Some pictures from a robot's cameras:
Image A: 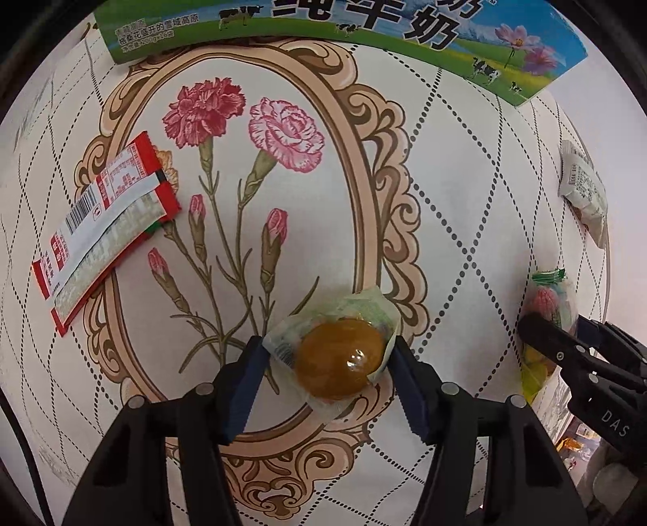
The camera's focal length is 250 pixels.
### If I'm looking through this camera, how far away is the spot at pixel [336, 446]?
12.4 cm

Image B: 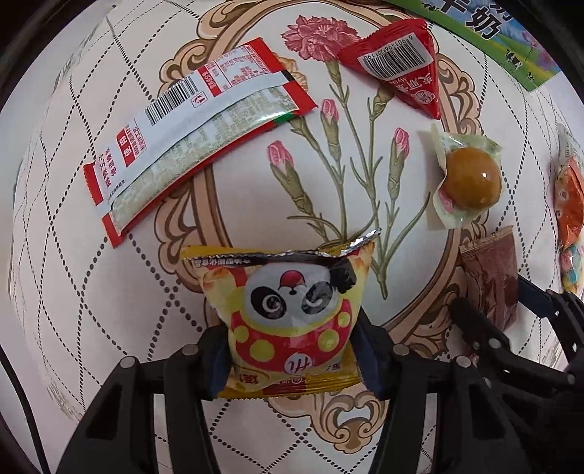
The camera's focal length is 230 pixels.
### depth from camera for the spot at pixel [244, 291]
7.7 cm

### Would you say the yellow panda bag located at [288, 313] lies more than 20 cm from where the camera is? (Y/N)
N

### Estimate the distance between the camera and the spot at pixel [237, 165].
11.9 cm

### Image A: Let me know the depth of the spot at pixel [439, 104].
11.5 cm

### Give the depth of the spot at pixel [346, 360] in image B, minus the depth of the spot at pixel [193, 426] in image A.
3.6 cm

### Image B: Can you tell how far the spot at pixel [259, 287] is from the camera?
7.7 cm

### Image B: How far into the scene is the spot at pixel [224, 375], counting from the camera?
7.6 cm

